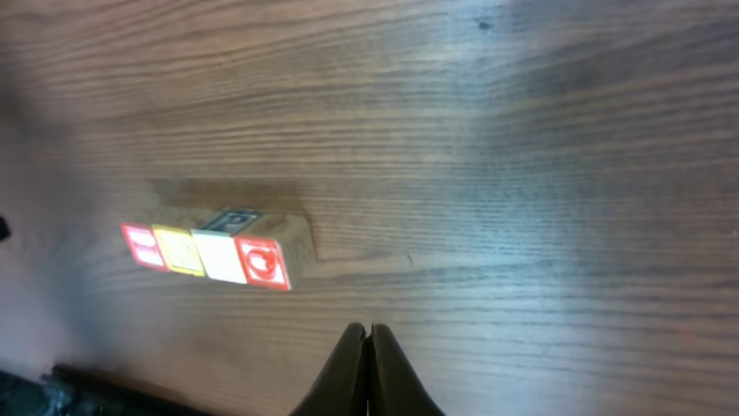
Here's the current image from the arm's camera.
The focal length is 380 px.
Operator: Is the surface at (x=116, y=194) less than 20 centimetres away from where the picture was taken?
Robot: no
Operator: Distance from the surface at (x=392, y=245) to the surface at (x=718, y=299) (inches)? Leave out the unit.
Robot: 5.4
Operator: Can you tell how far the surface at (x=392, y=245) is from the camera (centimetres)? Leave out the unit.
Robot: 19.8
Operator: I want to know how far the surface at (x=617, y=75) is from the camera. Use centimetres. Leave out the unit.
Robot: 12.8
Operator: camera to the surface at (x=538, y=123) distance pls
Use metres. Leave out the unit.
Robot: 0.144
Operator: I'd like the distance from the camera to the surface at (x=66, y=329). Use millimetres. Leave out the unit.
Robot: 430
